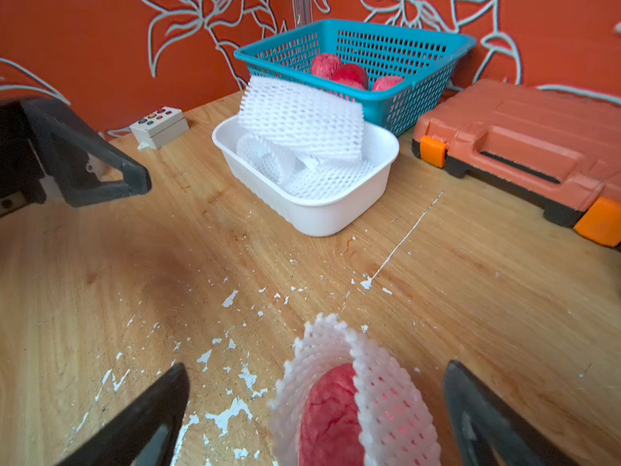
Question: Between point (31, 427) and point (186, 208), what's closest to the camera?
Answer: Point (31, 427) is closer to the camera.

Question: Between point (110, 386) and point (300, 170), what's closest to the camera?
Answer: Point (110, 386) is closer to the camera.

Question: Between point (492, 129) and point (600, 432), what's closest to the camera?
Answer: Point (600, 432) is closer to the camera.

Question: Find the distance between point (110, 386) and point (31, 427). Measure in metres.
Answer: roughly 0.057 meters

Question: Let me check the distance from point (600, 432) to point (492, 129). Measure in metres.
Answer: Estimated: 0.291 meters.

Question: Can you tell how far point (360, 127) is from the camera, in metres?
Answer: It's 0.290 meters away.

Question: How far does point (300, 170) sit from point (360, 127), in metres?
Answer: It's about 0.084 meters.

